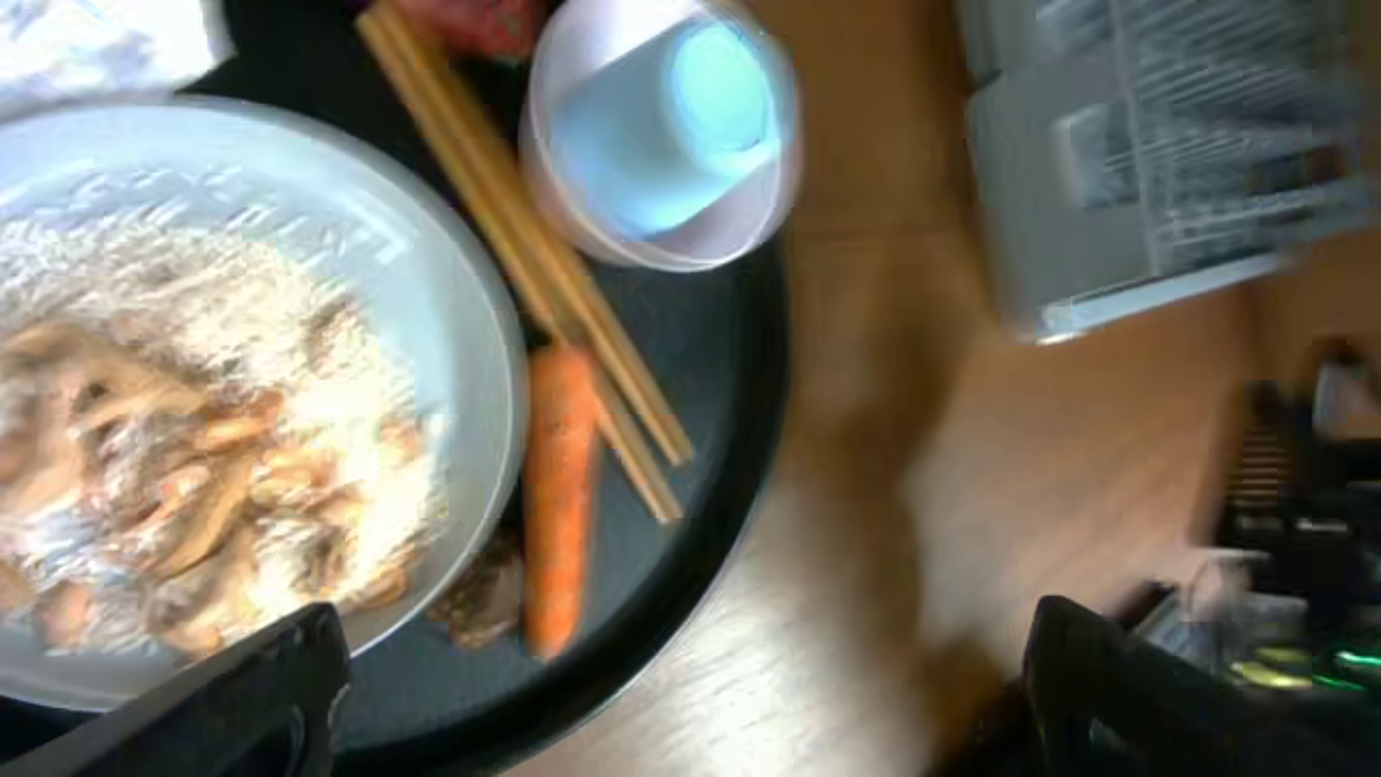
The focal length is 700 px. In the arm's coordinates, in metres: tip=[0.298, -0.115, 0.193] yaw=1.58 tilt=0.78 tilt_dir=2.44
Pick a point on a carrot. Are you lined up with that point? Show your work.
Carrot: at (557, 475)
Spot straight below the gripper: (406, 524)
Offset right in the picture: about 0.052 m
Offset up in the picture: about 0.018 m
Picture right, in the arm's axes = (cos(yaw), sin(yaw)) = (cos(1.58), sin(1.58)) = (-0.009, 1.000)
Picture up, in the arm's axes = (-sin(yaw), cos(yaw)) = (-1.000, -0.009)
Move = offset right * picture right + offset up * picture up = 0.052 * (-0.009, 1.000) + 0.018 * (-1.000, -0.009) = (-0.018, 0.052) m
Goal = tip + move = (0.298, -0.115) + (-0.018, 0.052) = (0.280, -0.063) m
Length of the move = sqrt((-0.018)^2 + 0.052^2) = 0.055 m
Lined up (within 0.02 m)? 0.055 >= 0.02, so no
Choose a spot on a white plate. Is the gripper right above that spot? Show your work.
White plate: at (223, 162)
Spot straight below the gripper: (406, 524)
Offset right in the picture: about -0.066 m
Offset up in the picture: about 0.123 m
Picture right, in the arm's axes = (cos(yaw), sin(yaw)) = (cos(1.58), sin(1.58)) = (-0.009, 1.000)
Picture up, in the arm's axes = (-sin(yaw), cos(yaw)) = (-1.000, -0.009)
Move = offset right * picture right + offset up * picture up = -0.066 * (-0.009, 1.000) + 0.123 * (-1.000, -0.009) = (-0.122, -0.067) m
Goal = tip + move = (0.298, -0.115) + (-0.122, -0.067) = (0.176, -0.182) m
Length of the move = sqrt((-0.122)^2 + (-0.067)^2) = 0.139 m
Lined up (within 0.02 m)? 0.139 >= 0.02, so no
